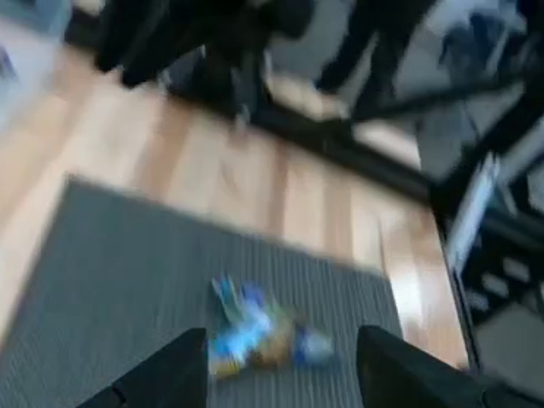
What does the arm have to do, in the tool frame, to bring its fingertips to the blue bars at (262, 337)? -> 0.4cm to the right, 12.9cm down, 24.7cm forward
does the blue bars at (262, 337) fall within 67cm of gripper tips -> Yes
